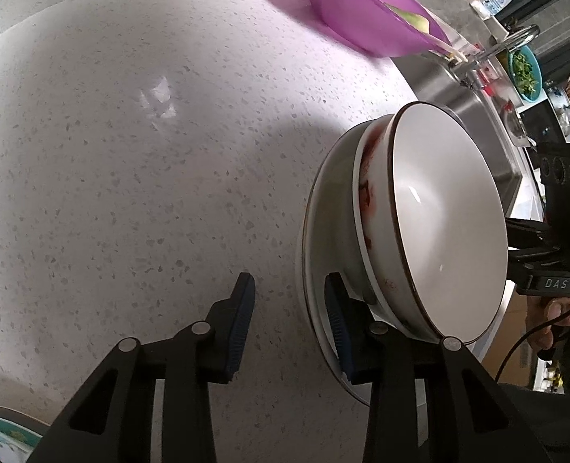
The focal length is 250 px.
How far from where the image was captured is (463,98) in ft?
1.948

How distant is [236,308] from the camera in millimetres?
88

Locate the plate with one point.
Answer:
[325,217]

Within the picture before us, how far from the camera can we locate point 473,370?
1.99 inches

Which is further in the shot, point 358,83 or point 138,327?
point 358,83

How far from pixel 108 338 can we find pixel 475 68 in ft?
2.806

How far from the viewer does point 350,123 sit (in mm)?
191

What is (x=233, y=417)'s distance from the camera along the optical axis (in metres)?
0.114

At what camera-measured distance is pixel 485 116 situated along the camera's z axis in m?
0.576

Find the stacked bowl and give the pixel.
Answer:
(446, 221)

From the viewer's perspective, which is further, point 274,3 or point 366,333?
point 274,3

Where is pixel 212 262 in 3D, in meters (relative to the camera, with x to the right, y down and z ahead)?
(-0.039, 0.017, 0.131)

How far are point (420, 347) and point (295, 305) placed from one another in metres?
0.084

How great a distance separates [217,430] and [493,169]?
38.23 inches

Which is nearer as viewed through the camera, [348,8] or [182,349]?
[182,349]

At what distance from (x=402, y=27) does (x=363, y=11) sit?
0.040m

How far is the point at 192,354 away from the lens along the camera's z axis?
6.3 cm

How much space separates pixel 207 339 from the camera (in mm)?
70

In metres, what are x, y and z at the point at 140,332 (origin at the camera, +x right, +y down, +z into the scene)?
(-0.075, 0.053, 0.108)
